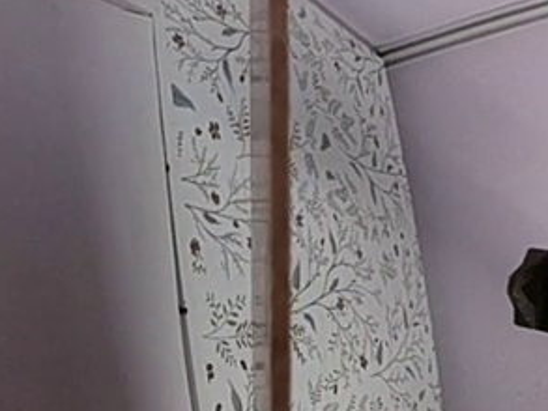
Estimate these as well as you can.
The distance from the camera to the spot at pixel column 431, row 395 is 33.5 inches.
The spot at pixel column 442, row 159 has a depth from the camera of 38.9 inches.
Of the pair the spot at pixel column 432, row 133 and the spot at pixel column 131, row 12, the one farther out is the spot at pixel column 432, row 133.
